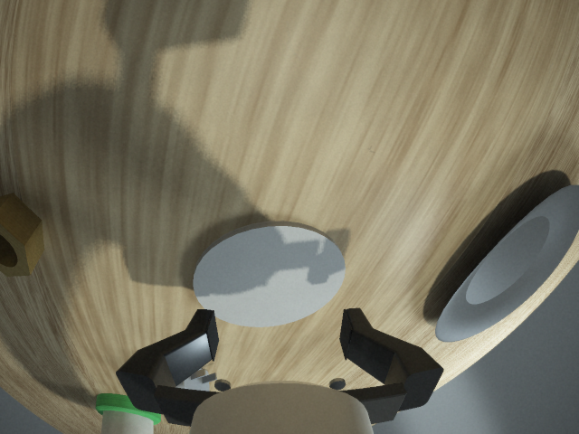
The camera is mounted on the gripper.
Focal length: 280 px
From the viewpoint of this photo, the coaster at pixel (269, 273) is 14.9 cm away.
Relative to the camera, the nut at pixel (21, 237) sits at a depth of 8.9 cm.
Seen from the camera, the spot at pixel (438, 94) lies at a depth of 10.7 cm.
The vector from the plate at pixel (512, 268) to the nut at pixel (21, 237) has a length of 37.7 cm.
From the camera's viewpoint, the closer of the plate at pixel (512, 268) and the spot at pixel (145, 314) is the spot at pixel (145, 314).
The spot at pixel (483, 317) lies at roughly 25.5 cm from the camera.
